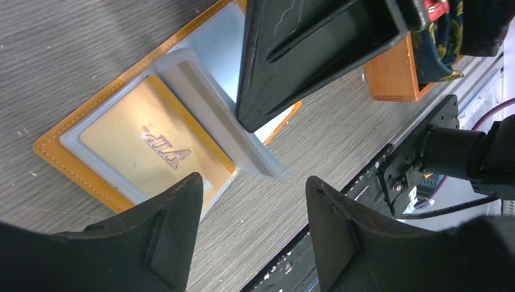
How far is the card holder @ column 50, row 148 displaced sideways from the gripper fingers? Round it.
The sideways correction needed to align the end effector with the card holder @ column 50, row 148 is 11 centimetres left.
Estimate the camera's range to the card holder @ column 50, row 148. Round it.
The depth of the card holder @ column 50, row 148 is 14 centimetres.
